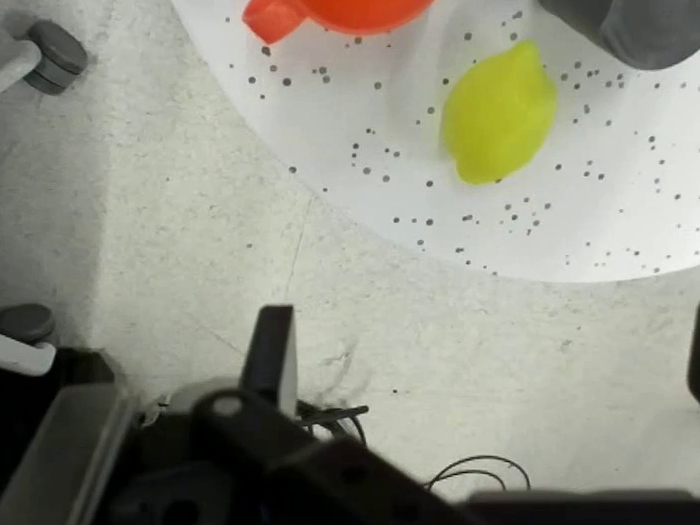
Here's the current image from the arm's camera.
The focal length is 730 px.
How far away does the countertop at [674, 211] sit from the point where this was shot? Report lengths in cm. It's about 34.4 centimeters away.
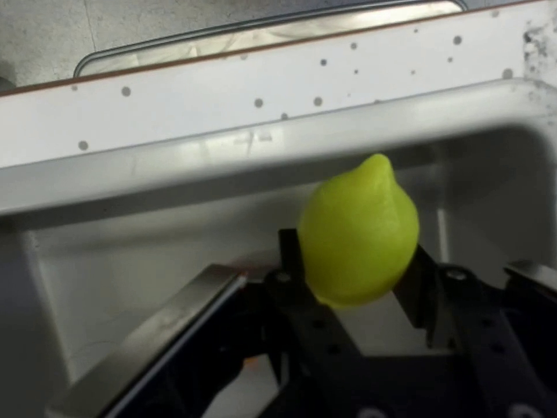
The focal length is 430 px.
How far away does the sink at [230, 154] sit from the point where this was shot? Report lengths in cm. It's about 14.4 centimeters away.
